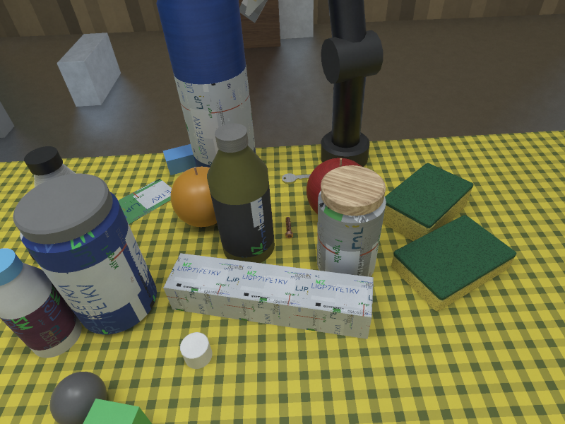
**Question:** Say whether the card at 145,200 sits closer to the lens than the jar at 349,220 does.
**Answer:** No.

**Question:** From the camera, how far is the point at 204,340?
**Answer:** The picture puts the point at 204,340 at a depth of 370 mm.

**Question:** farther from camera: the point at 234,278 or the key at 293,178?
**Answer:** Of the point at 234,278 and the key at 293,178, the one with the larger depth is the key at 293,178.

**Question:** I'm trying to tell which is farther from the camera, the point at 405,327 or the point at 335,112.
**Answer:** Of the point at 405,327 and the point at 335,112, the one with the larger depth is the point at 335,112.

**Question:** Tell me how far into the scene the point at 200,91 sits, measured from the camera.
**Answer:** From the lens, the point at 200,91 is about 461 mm away.

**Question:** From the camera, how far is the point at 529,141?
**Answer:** The distance from the camera to the point at 529,141 is 607 mm.

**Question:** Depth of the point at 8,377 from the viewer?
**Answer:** Relative to the camera, the point at 8,377 sits at a depth of 375 mm.

